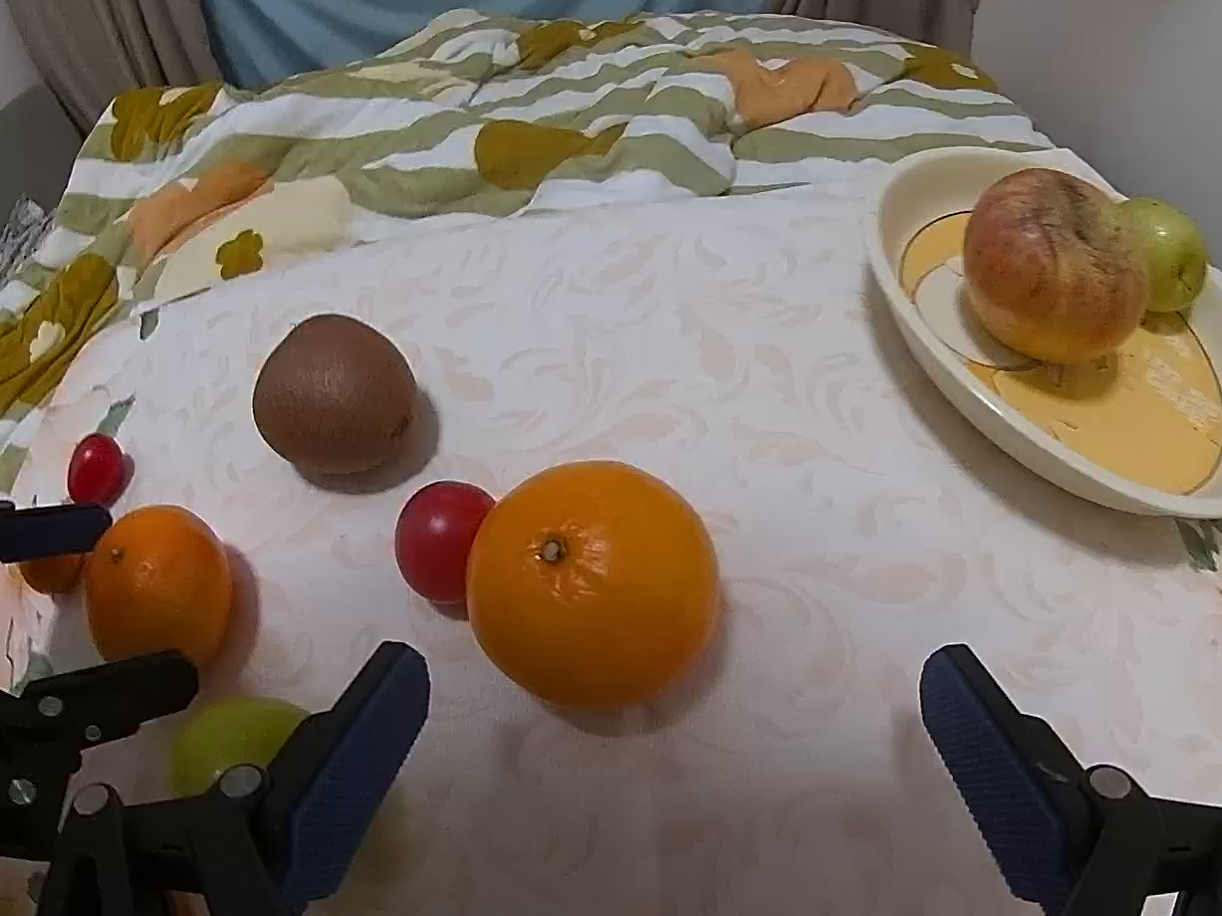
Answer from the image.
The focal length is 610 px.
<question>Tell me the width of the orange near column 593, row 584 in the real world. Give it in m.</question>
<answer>About 0.056 m, judging by the image.</answer>
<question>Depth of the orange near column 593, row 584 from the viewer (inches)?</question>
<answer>About 4.7 in from the camera.</answer>
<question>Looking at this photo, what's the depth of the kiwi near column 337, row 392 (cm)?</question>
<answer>It's 16.6 cm away.</answer>
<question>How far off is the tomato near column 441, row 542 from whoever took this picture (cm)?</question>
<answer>15.1 cm or so.</answer>
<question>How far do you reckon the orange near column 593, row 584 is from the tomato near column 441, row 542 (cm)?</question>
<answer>Looks like 5.4 cm.</answer>
